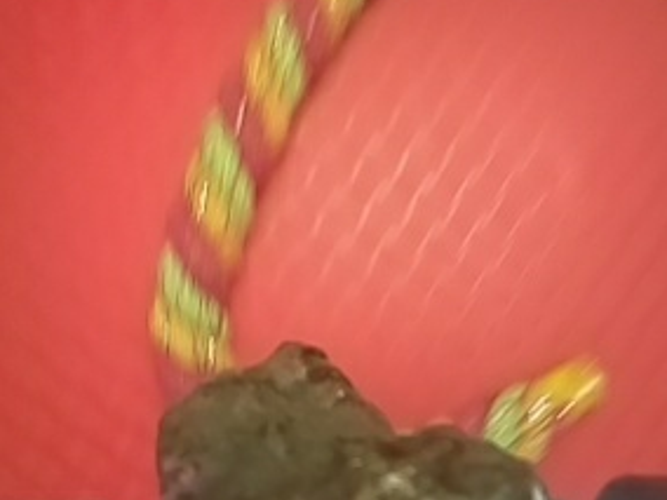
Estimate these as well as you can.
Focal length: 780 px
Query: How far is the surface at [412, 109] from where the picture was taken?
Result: around 20.2 centimetres
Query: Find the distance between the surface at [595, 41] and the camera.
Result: around 20.6 centimetres
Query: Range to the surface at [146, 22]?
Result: around 20.2 centimetres
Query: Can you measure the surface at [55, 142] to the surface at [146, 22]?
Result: around 3.9 centimetres
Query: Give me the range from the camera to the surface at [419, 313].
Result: around 19.6 centimetres
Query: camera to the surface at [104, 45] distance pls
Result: around 20.1 centimetres
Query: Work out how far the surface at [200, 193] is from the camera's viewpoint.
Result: around 18.5 centimetres
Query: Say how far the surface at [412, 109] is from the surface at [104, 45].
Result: around 8.1 centimetres
